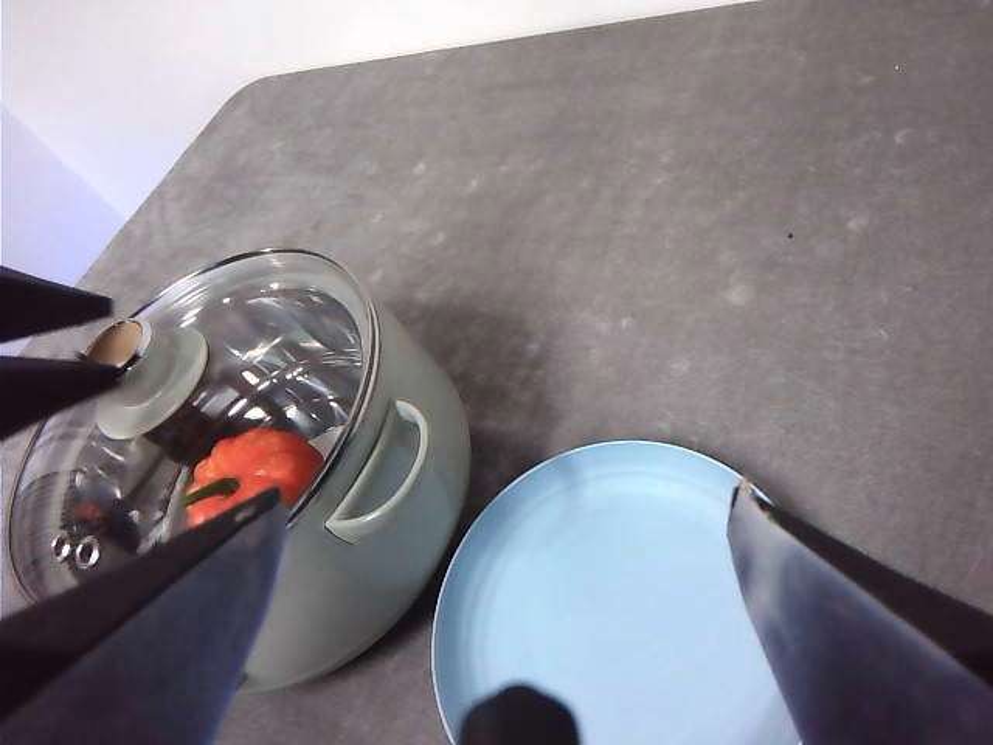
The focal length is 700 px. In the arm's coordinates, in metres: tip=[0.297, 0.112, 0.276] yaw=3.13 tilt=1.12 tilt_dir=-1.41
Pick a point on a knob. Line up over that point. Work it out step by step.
Knob: pixel (155, 381)
Going straight down, the gripper lands: below the image
Offset right in the image ~ -0.214 m
Offset up in the image ~ 0.157 m
Image right, in the arm's axes = (cos(yaw), sin(yaw)) = (cos(3.13), sin(3.13)) = (-1.000, 0.012)
Image up, in the arm's axes = (-sin(yaw), cos(yaw)) = (-0.012, -1.000)
Move = offset right * image right + offset up * image up = -0.214 * (-1.000, 0.012) + 0.157 * (-0.012, -1.000) = (0.212, -0.160) m
New position = tip + move = (0.297, 0.112) + (0.212, -0.160) = (0.509, -0.048) m
Distance to move = sqrt(0.212**2 + (-0.160)**2) = 0.266 m
Lined up to begin with (within 0.02 m)? 0.266 >= 0.02, so no
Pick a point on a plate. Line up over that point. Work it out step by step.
Plate: pixel (605, 592)
Going straight down, the gripper lands: below the image
Offset right in the image ~ -0.032 m
Offset up in the image ~ 0.094 m
Image right, in the arm's axes = (cos(yaw), sin(yaw)) = (cos(3.13), sin(3.13)) = (-1.000, 0.012)
Image up, in the arm's axes = (-sin(yaw), cos(yaw)) = (-0.012, -1.000)
Move = offset right * image right + offset up * image up = -0.032 * (-1.000, 0.012) + 0.094 * (-0.012, -1.000) = (0.031, -0.094) m
New position = tip + move = (0.297, 0.112) + (0.031, -0.094) = (0.328, 0.018) m
Distance to move = sqrt(0.031**2 + (-0.094)**2) = 0.099 m
Lined up to begin with (within 0.02 m)? 0.099 >= 0.02, so no
